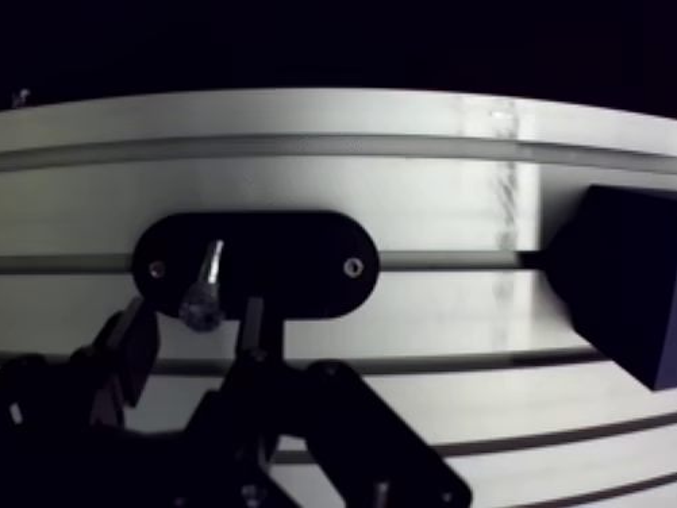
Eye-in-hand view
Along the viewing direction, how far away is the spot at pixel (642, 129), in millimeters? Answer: Depth: 223 millimeters.
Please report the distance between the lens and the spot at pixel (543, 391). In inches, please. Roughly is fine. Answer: I'd say 10 inches.
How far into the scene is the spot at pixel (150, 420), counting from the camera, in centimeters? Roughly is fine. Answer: The spot at pixel (150, 420) sits about 23 centimeters away.
